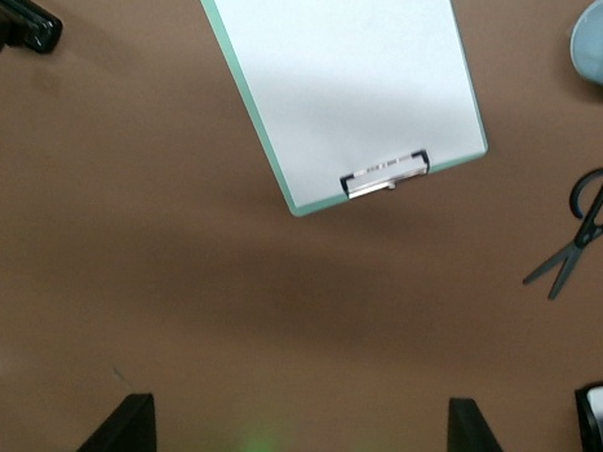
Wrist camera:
Of pixel (326, 185) and pixel (416, 393), nearest the camera position is pixel (326, 185).
The distance separating pixel (416, 393) and pixel (185, 376) is roughly 0.301 m.
The z-distance from the camera to pixel (185, 376) is 0.661 m.
Measured from the camera, pixel (52, 319) is 0.646 m away.
The range from the camera to pixel (500, 300) is 0.573 m.
The range from the camera to pixel (236, 384) is 0.658 m.
Pixel (320, 384) appears at a camera distance of 0.645 m.
